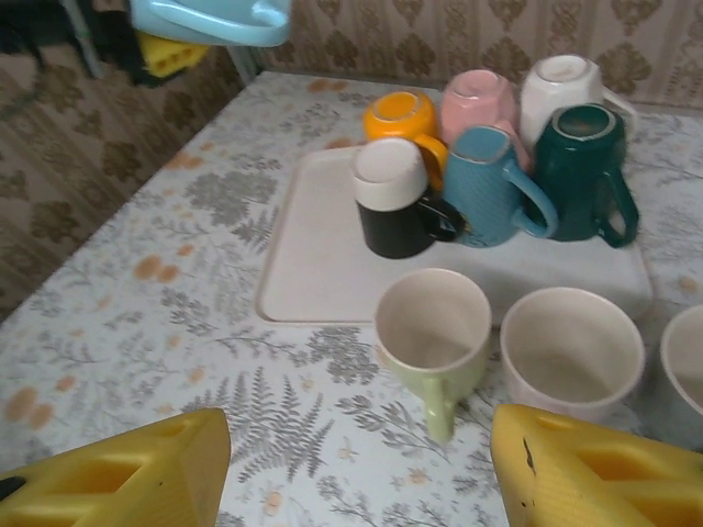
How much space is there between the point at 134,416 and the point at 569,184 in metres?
0.471

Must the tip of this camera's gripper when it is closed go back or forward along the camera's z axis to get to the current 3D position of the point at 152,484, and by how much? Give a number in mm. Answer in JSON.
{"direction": "back", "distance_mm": 32}

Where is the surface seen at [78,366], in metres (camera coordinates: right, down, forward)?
(-0.318, 0.119, 0.489)

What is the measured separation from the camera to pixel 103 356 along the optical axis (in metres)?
0.488

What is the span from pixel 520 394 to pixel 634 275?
193mm

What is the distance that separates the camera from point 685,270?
0.379 meters

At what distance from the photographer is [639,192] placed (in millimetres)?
439

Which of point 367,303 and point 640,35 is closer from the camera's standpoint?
point 367,303

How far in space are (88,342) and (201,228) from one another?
0.193 metres

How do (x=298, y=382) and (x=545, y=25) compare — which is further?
(x=545, y=25)

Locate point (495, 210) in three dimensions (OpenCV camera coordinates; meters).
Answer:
(0.133, -0.050, 0.404)

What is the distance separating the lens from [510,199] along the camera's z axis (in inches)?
15.71

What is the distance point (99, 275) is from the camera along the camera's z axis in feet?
1.889

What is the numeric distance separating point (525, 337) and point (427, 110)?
260 millimetres

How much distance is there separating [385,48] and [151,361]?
0.568 metres

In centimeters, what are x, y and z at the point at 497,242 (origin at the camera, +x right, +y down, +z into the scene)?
(14.4, -2.1, 43.5)

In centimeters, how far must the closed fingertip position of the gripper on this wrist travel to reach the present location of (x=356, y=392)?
30.6

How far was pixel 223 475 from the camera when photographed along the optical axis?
0.090 meters

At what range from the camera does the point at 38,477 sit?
0.064 m

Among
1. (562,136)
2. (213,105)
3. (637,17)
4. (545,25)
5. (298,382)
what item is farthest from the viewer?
(213,105)

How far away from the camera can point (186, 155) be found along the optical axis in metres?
0.699

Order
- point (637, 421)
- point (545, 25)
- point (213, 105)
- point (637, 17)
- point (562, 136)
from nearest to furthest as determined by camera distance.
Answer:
point (637, 421) → point (562, 136) → point (637, 17) → point (545, 25) → point (213, 105)

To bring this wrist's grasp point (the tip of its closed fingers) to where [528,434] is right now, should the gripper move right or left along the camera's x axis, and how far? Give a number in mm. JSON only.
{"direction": "right", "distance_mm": 30}

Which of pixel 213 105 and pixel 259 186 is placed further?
pixel 213 105

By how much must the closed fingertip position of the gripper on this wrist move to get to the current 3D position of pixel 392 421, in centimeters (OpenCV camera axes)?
(3.1, 9.9, 27.2)

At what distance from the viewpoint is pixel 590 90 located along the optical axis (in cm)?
39.2
